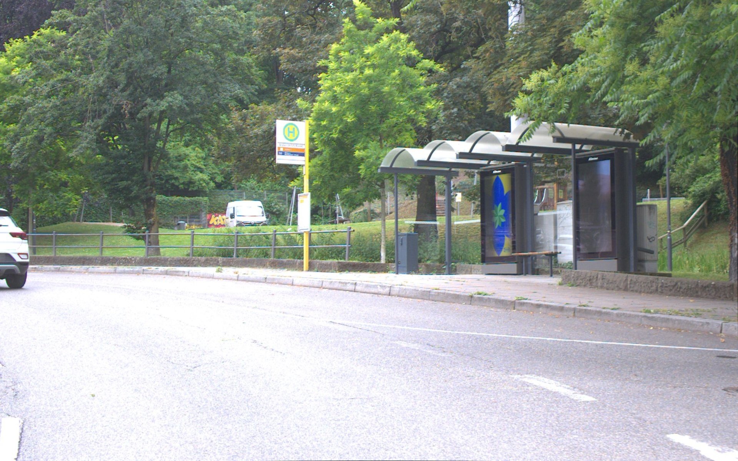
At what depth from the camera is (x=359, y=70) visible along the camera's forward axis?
114 ft

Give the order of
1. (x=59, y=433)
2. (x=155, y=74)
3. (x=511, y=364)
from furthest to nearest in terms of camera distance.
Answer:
(x=155, y=74)
(x=511, y=364)
(x=59, y=433)

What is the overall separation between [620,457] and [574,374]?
3838 mm

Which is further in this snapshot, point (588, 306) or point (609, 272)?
point (609, 272)

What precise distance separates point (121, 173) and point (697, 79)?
87.9ft

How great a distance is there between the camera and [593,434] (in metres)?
8.96

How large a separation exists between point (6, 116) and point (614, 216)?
26.7 metres

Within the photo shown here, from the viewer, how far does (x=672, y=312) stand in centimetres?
1714

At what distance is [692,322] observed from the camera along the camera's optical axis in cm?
1608

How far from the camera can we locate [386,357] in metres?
13.4

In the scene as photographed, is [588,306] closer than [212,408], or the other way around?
[212,408]

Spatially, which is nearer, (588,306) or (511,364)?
(511,364)

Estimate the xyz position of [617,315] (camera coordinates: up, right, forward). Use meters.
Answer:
(-1.17, 3.29, 17.28)

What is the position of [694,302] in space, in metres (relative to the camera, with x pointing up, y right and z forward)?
(-1.10, 4.71, 18.90)

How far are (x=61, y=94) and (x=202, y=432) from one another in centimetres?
3106

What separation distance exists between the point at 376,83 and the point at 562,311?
18585mm

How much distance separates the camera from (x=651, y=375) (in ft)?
39.4

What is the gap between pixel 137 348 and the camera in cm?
1411

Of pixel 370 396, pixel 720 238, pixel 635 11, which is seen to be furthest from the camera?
pixel 720 238

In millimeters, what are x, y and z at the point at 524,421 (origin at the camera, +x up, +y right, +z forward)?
(-1392, 1132, 9435)

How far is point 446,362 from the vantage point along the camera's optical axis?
12.8 meters

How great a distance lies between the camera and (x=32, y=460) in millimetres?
8240

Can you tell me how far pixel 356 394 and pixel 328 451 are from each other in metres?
2.45
